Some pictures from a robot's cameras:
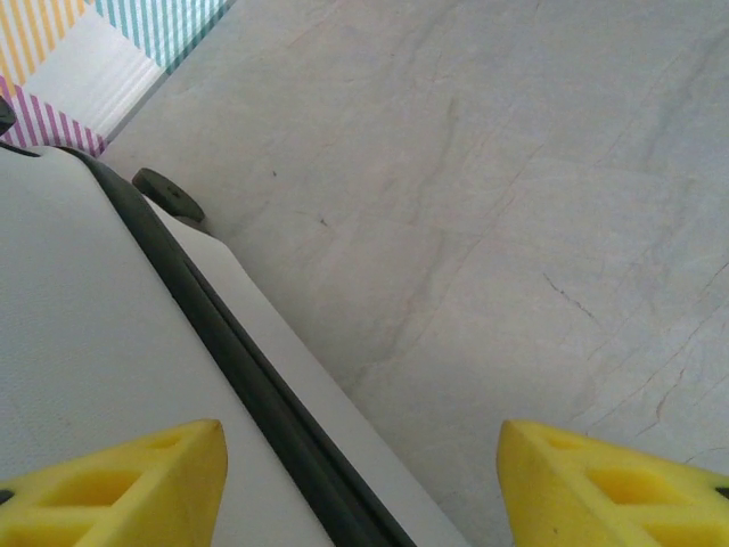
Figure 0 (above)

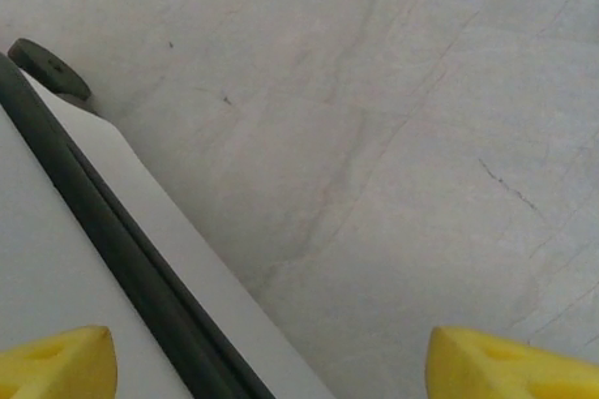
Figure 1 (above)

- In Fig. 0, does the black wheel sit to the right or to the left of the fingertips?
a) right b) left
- b
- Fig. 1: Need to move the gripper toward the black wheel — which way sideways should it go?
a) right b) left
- b
